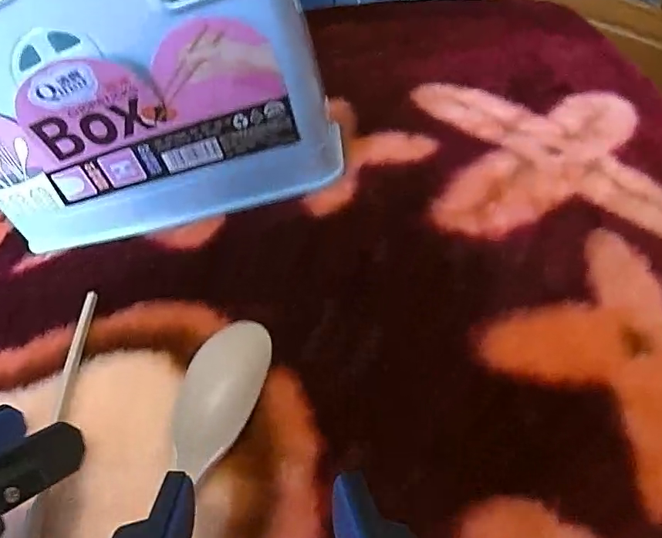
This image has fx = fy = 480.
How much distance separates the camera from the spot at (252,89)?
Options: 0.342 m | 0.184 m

0.184 m

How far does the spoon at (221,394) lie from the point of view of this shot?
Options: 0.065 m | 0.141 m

0.141 m

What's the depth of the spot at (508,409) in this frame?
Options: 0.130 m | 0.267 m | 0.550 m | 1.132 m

0.130 m

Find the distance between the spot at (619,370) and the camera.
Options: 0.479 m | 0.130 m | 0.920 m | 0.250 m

0.130 m

